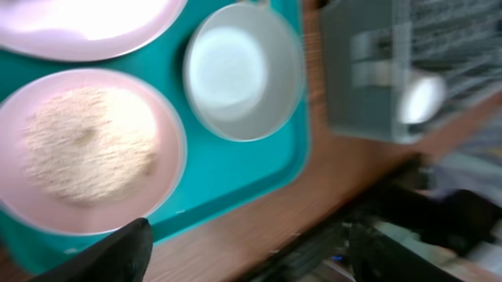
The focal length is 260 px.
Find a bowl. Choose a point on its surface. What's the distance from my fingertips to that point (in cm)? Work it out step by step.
Where the fingertips would meet: pixel (249, 231), depth ≈ 9.5 cm
Bowl: pixel (60, 218), depth ≈ 19.3 cm
Ahead = object depth - fingertip depth = 19.3 - 9.5 = 9.8 cm
Right of the fingertips ≈ -14.7 cm
Down from the fingertips ≈ 2.5 cm
Distance = √(ahead² + right² + down²) = √(9.8² + (-14.7)² + 2.5²) = 17.8 cm
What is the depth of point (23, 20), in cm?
17.4
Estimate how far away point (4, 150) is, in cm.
16.8
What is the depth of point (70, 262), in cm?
6.1
